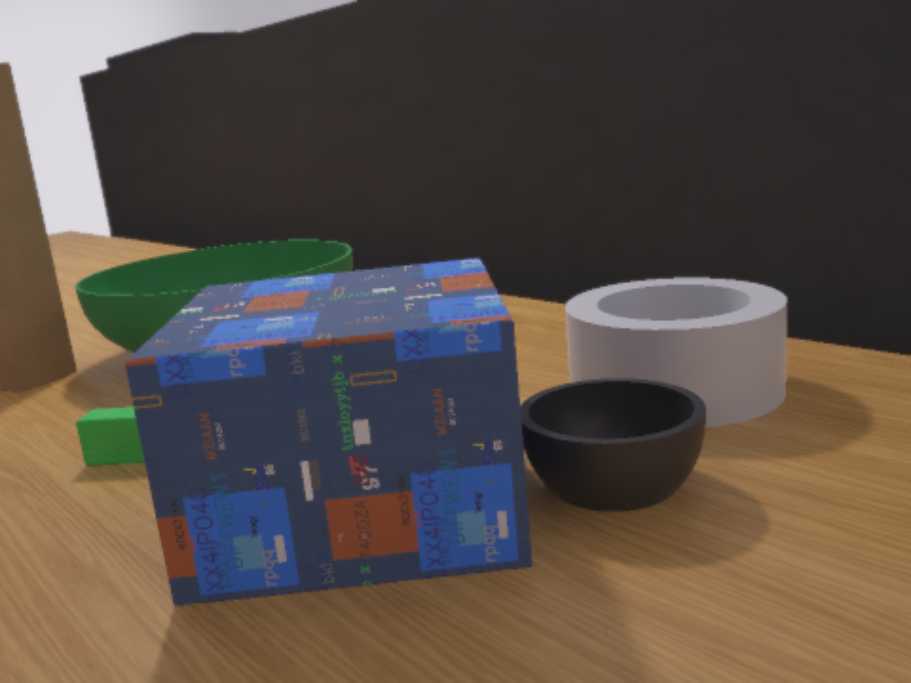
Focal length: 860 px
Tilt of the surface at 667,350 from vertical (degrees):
0
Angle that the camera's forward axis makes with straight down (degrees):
75
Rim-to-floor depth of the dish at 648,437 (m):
0.028
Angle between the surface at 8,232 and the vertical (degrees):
0
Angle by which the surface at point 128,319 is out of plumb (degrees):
14
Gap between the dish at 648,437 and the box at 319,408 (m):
0.005
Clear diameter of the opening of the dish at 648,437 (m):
0.065
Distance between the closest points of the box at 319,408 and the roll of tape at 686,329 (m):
0.054
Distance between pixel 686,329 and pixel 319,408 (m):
0.188
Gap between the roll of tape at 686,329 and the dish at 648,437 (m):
0.026
